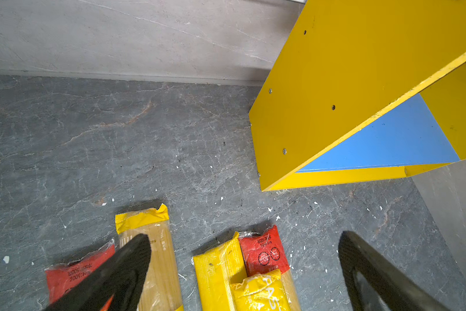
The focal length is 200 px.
Question: Going by the picture from the wrist, should the gripper shift up or shift down to point at the red bag at column 264, row 255?
Answer: In the picture, down.

Question: How far does the yellow pack at column 258, row 295 sit from the gripper fingertips? A rough figure will do.
Answer: I'd put it at 12 inches.

Question: In order to align with the red bag at column 264, row 255, should the arm translate left or right?
Answer: Right.

Question: Along the gripper's forward direction, how far do the fingertips have left to the red bag at column 264, row 255? A rough figure will do.
Answer: Still 7 inches.

